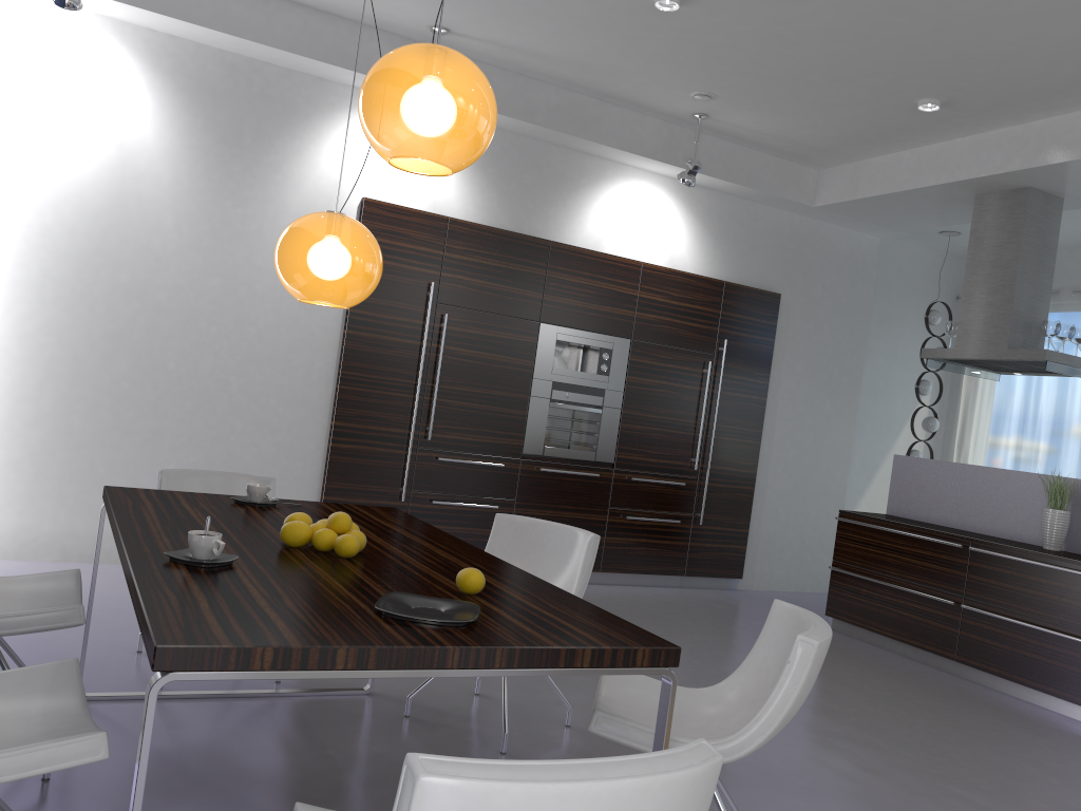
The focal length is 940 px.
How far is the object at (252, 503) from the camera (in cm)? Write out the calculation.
Opposite edges: (231, 499), (279, 501)
Real size: about 18.0 cm
Size in pixels = sqrt((279 - 231)^2 + (501 - 499)^2) = 48 px
Depth = focal length * real size / size in pixels = 940 * 18.0 / 48 = 352.5 cm
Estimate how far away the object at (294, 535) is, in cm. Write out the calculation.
Opposite edges: (280, 534), (312, 534)
Real size: about 9.5 cm
Size in pixels = 312 - 280 = 32 px
Depth = focal length * real size / size in pixels = 940 * 9.5 / 32 = 279.1 cm
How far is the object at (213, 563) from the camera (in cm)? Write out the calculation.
Opposite edges: (164, 552), (236, 560)
Real size: about 18.2 cm
Size in pixels = sqrt((236 - 164)^2 + (560 - 552)^2) = 72 px
Depth = focal length * real size / size in pixels = 940 * 18.2 / 72 = 237.6 cm
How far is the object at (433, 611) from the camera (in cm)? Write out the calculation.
Opposite edges: (375, 603), (477, 617)
Real size: about 23.5 cm
Size in pixels = sqrt((477 - 375)^2 + (617 - 603)^2) = 103 px
Depth = focal length * real size / size in pixels = 940 * 23.5 / 103 = 214.5 cm
